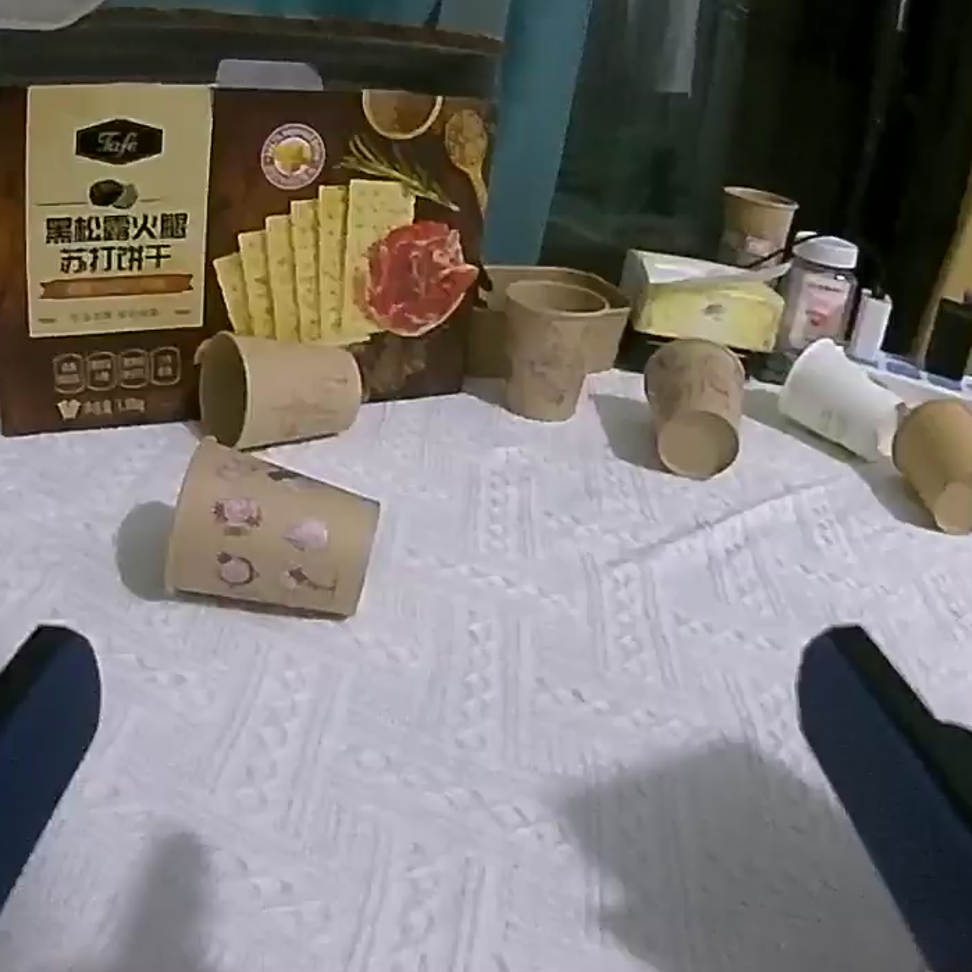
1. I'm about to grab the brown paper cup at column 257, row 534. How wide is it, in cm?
approximately 8.3 cm
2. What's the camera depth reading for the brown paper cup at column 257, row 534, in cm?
approximately 34.7 cm
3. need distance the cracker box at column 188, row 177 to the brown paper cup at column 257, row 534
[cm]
approximately 23.6 cm
